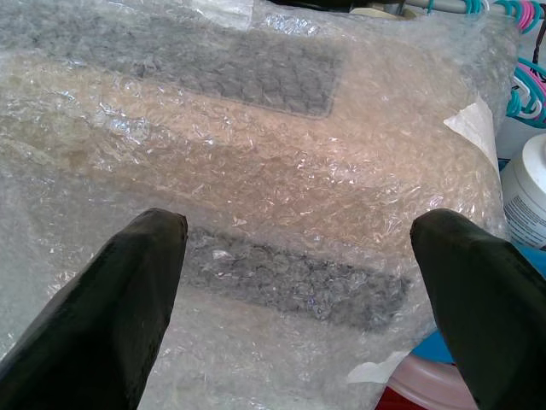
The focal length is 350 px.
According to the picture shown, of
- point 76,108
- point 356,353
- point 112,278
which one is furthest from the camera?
point 356,353

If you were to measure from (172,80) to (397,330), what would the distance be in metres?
0.166

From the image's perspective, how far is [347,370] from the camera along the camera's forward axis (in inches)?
8.01

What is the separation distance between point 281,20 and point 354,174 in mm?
91

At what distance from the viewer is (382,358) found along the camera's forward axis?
0.645 ft

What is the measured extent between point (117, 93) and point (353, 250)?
0.128m

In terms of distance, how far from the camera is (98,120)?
6.04 inches

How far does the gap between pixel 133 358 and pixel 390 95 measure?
0.149 m

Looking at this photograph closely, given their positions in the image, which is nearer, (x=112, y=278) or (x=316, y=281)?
(x=112, y=278)

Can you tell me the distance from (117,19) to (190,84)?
0.053 metres

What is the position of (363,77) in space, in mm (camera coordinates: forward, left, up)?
(163, -43, 59)

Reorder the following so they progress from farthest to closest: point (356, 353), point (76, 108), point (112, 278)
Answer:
point (356, 353), point (76, 108), point (112, 278)

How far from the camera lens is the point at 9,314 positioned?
218mm

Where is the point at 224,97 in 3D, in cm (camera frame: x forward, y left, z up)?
(15.1, 2.1, 4.6)

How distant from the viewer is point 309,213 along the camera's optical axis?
0.159m

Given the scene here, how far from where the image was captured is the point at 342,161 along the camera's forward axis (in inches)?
5.81

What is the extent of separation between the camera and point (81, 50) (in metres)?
0.155

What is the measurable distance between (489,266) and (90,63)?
16.8 cm

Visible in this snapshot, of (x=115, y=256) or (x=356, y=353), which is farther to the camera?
(x=356, y=353)

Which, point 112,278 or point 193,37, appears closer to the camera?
point 112,278

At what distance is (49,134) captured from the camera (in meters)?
0.159

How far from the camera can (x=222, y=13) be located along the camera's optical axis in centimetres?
17.6

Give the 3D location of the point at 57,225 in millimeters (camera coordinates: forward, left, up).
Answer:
(182, 114, -13)
